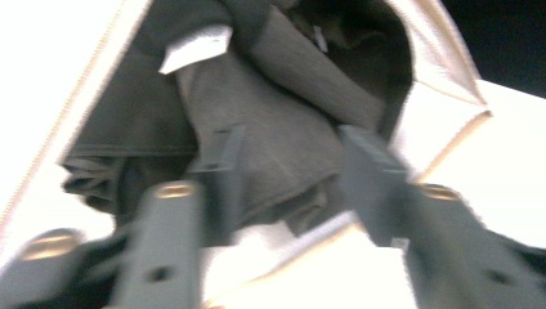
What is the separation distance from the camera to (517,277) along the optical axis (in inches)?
1.94

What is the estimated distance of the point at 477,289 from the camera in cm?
4.7

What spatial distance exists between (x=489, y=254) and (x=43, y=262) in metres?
0.087

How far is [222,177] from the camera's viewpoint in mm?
80

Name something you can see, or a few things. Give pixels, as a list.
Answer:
- folded dark cloth (283, 129)
- white label (193, 49)

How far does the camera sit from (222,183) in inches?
3.16

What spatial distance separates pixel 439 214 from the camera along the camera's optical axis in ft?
0.215

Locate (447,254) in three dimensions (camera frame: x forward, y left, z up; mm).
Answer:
(56, -35, -20)

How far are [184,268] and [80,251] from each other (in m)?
0.025

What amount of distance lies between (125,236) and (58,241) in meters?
0.013

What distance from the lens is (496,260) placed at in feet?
0.172

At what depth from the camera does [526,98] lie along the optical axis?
0.325m

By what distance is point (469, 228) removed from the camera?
2.41 inches

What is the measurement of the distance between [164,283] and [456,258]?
0.054 m

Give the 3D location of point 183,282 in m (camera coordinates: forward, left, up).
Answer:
(0.048, 0.015, -0.022)
